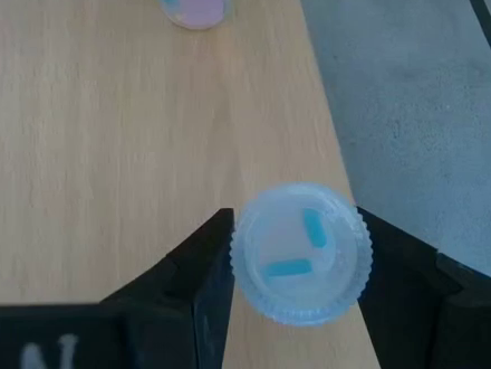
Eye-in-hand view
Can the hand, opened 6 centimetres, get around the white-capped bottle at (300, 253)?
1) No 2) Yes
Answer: 2)
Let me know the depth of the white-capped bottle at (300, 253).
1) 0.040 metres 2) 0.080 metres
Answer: 2)
